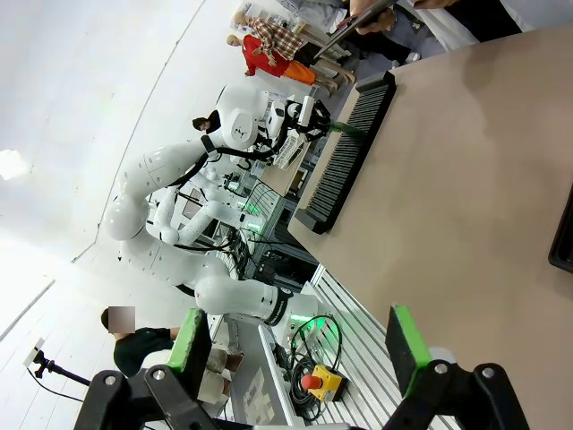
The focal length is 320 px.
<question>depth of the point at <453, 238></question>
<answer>approx. 0.45 meters</answer>
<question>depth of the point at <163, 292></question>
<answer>approx. 4.59 meters</answer>
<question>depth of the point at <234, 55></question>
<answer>approx. 4.54 meters</answer>
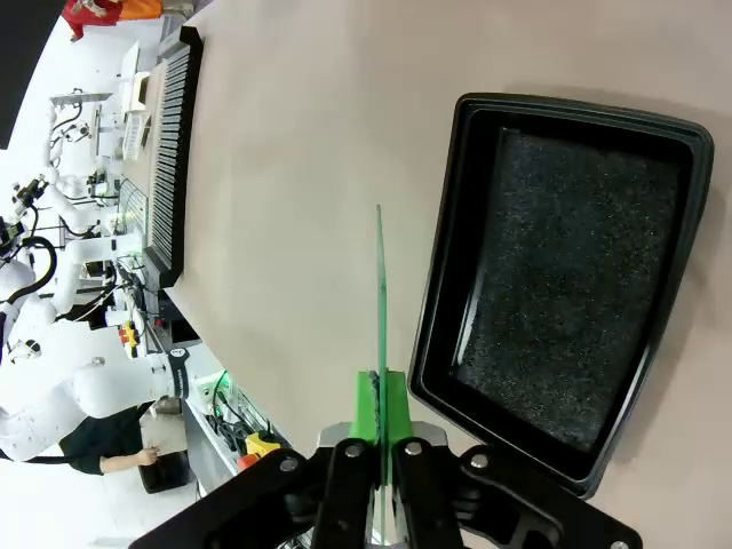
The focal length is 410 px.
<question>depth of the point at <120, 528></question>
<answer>approx. 2.27 meters</answer>
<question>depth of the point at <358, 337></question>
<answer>approx. 0.35 meters</answer>
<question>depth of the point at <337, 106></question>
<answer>approx. 0.34 meters</answer>
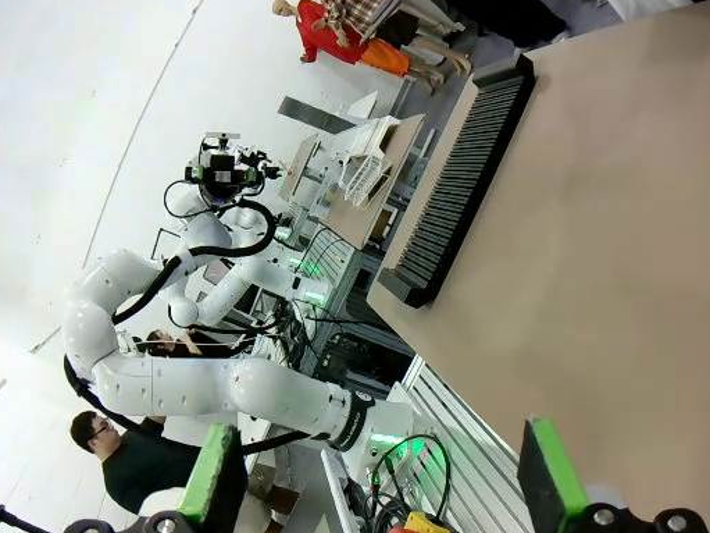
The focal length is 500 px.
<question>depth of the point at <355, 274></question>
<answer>approx. 2.07 meters</answer>
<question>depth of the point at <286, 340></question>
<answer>approx. 2.32 meters</answer>
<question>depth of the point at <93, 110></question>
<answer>approx. 4.42 meters</answer>
